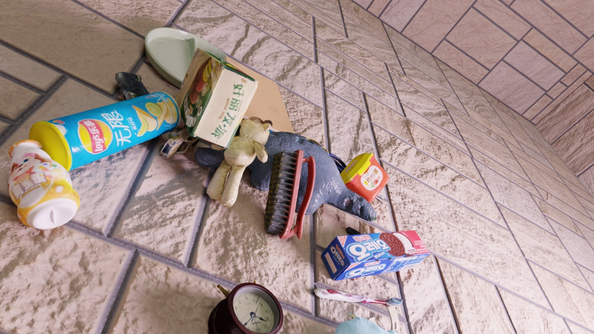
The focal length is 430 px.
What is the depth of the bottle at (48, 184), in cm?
49.4
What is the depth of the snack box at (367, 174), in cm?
90.5
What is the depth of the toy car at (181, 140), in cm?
70.4
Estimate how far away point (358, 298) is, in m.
0.69
